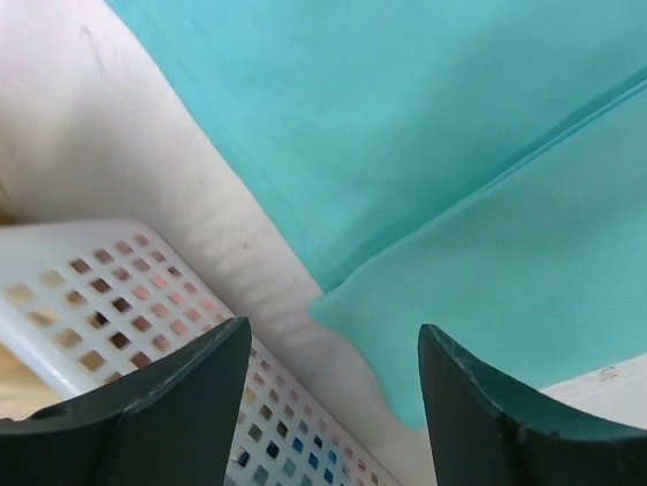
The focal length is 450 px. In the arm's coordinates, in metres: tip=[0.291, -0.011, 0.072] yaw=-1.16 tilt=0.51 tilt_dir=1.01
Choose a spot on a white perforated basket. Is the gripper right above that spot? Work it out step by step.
White perforated basket: pixel (91, 300)
Going straight down, the gripper lands at: (378, 261)
Error right in the picture: about -0.092 m
Error up in the picture: about 0.000 m
Picture right, in the arm's axes = (cos(yaw), sin(yaw)) = (cos(-1.16), sin(-1.16)) = (0.399, -0.917)
Picture up, in the arm's axes = (-sin(yaw), cos(yaw)) = (0.917, 0.399)
Move = error right * picture right + error up * picture up = -0.092 * (0.399, -0.917) + 0.000 * (0.917, 0.399) = (-0.037, 0.084) m
New position = tip + move = (0.291, -0.011) + (-0.037, 0.084) = (0.254, 0.073) m
Distance to move = sqrt((-0.037)^2 + 0.084^2) = 0.092 m
Lined up (within 0.02 m)? 0.092 >= 0.02, so no
